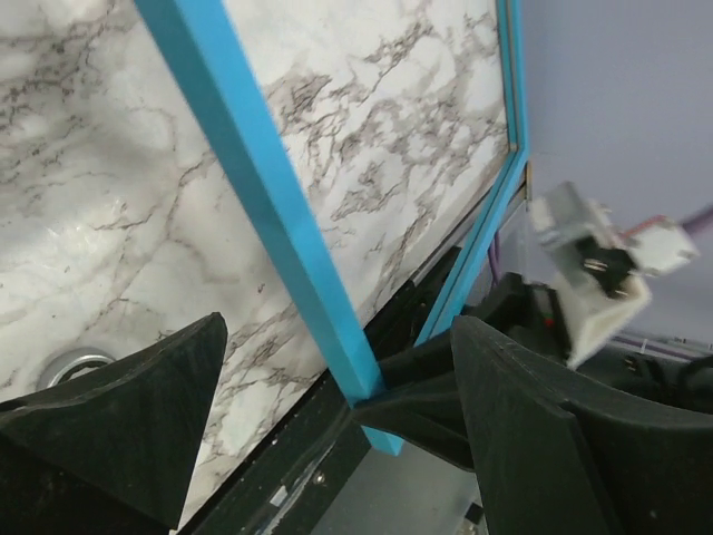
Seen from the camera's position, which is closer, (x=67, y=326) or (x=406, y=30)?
(x=67, y=326)

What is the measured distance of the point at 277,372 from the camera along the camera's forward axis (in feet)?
1.076

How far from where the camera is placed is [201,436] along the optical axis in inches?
4.98

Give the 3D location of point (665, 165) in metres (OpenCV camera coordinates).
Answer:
(0.364, -0.127, 0.512)

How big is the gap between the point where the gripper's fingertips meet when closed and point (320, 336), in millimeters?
94

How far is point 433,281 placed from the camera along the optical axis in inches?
18.53

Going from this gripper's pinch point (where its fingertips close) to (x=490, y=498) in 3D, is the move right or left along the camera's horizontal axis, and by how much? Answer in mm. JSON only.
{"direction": "right", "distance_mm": 39}

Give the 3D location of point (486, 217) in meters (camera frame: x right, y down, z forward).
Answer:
(0.145, -0.063, 0.499)

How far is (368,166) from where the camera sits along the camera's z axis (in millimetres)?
358

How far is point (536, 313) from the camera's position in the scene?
22.4 centimetres

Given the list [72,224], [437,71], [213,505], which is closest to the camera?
[72,224]

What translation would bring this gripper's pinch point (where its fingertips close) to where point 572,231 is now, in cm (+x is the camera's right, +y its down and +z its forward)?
(9.6, -3.6, 3.4)

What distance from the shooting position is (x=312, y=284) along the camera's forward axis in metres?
0.213

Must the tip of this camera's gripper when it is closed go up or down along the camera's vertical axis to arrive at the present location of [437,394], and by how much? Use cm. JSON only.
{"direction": "down", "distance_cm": 4.8}

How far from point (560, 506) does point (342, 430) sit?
0.351m

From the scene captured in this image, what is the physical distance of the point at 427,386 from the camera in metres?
0.247

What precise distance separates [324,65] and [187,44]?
17.3cm

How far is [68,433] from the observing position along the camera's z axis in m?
0.067

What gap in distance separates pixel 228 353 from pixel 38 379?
107mm

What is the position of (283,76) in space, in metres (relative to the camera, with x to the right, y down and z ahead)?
(-0.048, -0.125, 0.276)

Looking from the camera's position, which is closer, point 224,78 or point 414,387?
point 224,78

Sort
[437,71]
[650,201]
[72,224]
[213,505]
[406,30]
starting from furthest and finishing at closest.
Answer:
[650,201]
[437,71]
[406,30]
[213,505]
[72,224]

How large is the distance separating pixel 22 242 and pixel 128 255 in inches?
1.80

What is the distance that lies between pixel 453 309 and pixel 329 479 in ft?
0.646

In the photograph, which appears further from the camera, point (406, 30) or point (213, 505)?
point (406, 30)

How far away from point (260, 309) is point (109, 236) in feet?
0.364

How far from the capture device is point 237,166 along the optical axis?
0.177 meters
